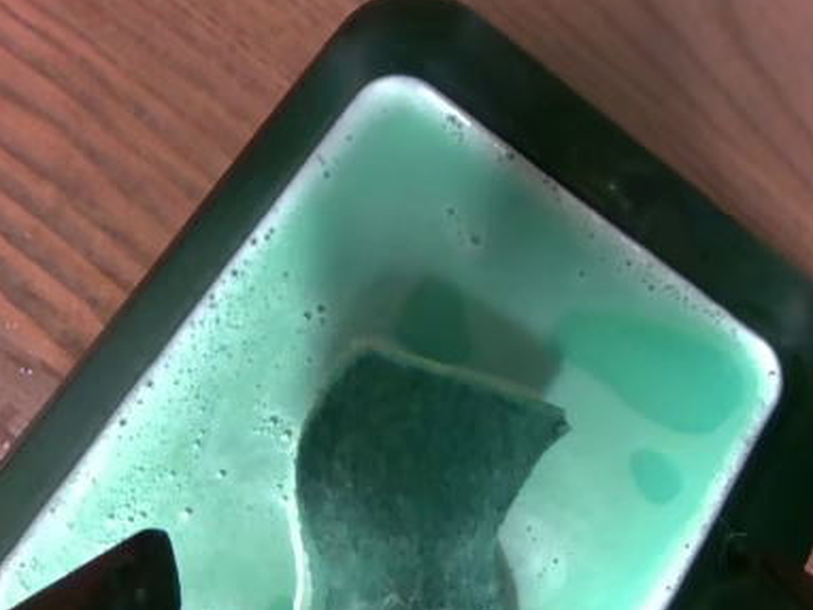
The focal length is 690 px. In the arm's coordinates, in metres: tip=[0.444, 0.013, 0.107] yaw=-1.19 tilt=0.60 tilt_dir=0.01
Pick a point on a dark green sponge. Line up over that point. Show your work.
Dark green sponge: at (422, 477)
Going straight down, the gripper lands at: (360, 490)
Error right in the picture ≈ 0.015 m
Error up in the picture ≈ 0.004 m
Picture right, in the arm's axes = (cos(yaw), sin(yaw)) = (cos(-1.19), sin(-1.19)) = (0.372, -0.928)
Picture up, in the arm's axes = (-sin(yaw), cos(yaw)) = (0.928, 0.372)
Move = error right · picture right + error up · picture up = 0.015 · (0.372, -0.928) + 0.004 · (0.928, 0.372) = (0.009, -0.012) m
Goal = tip + move = (0.444, 0.013) + (0.009, -0.012) = (0.453, 0.001) m
Distance to move = √(0.009² + (-0.012)²) = 0.015 m
Already lined up (within 0.02 m)? 0.015 < 0.02, so yes
